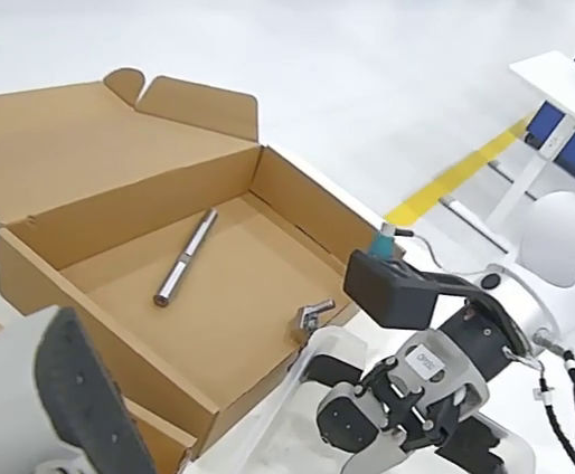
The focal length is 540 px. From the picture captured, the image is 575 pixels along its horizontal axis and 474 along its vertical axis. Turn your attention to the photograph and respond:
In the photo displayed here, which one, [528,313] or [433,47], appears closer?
[528,313]

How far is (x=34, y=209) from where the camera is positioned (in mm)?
447

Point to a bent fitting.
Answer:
(311, 316)

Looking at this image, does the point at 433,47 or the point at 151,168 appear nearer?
the point at 151,168

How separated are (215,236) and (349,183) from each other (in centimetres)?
164.5

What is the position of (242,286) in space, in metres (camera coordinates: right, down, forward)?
(-0.045, 0.050, 0.550)

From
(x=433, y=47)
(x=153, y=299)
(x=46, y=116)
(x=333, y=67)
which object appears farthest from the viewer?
(x=433, y=47)

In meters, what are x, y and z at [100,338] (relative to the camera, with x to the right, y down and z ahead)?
(-0.130, 0.070, 0.385)

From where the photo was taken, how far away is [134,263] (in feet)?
1.730

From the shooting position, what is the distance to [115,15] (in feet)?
8.379

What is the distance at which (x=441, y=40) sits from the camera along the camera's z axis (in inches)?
168.95

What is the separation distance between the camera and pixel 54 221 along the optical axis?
0.459 m

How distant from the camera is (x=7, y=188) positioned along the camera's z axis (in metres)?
0.474

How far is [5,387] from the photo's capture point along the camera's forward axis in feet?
0.279

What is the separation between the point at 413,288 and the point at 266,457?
200 mm

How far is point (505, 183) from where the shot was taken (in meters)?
2.740

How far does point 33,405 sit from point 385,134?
2.699 m

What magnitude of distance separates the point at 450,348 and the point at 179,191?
0.331 m
